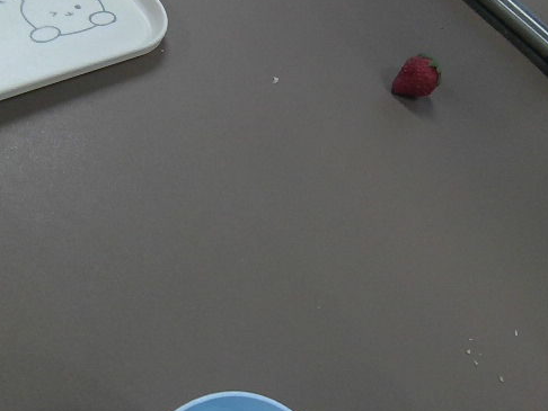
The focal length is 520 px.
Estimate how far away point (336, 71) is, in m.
0.407
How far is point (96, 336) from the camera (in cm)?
25.6
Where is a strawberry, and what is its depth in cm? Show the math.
Location: (416, 80)
Edge pixels: (401, 69), (433, 88)
Size in pixels = sqrt((433 - 401)**2 + (88 - 69)**2) = 37 px
True size ~ 3.0 cm
Distance from the camera = focal length * true size / size in pixels = 520 * 3.0 / 37 = 42.2 cm
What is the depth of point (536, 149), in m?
0.447
